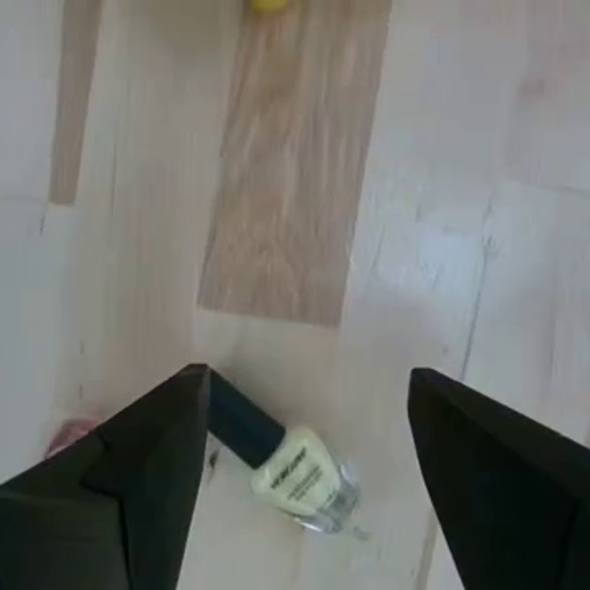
How far from the tips of my gripper is the pale yellow bottle located at (x=290, y=472) in meters? A rough figure will do.

The pale yellow bottle located at (x=290, y=472) is 0.06 meters away.

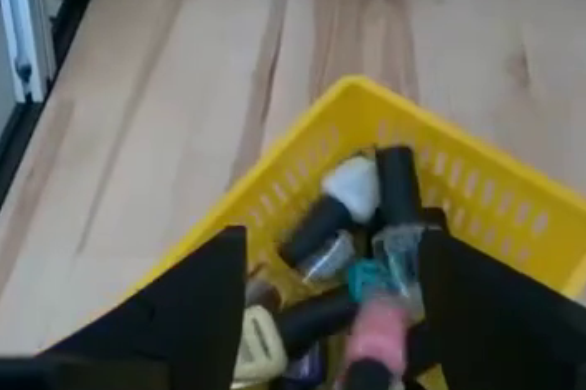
How far from the tips of my gripper is the basket located at (x=523, y=203) in meters? A rough figure will do.

The basket located at (x=523, y=203) is 0.11 meters away.

